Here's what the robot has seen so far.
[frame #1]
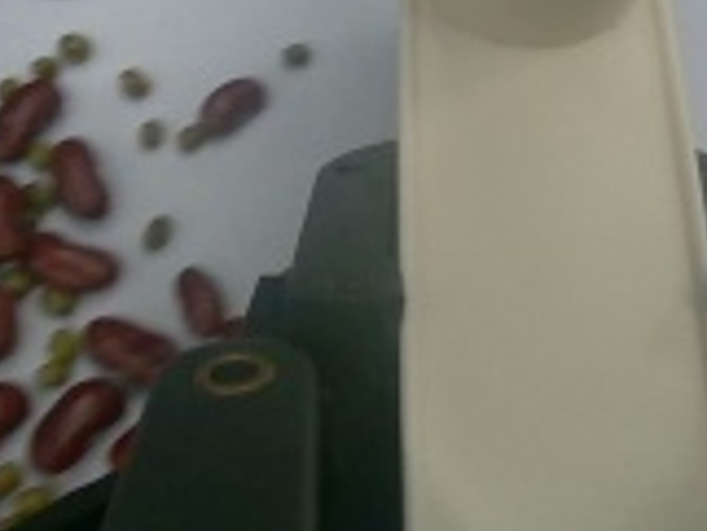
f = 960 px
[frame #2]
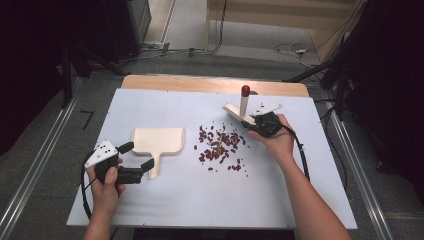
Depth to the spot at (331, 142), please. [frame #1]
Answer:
17.3 centimeters
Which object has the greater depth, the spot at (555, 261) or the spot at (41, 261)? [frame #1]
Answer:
the spot at (41, 261)
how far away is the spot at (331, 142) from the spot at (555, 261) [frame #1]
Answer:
9.7 centimeters
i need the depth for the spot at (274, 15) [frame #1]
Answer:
18.6 centimeters
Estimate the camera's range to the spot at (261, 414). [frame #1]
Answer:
7.0 centimeters
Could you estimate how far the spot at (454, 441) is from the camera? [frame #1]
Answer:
7.5 centimeters
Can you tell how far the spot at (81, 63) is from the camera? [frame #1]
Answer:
17.7 centimeters
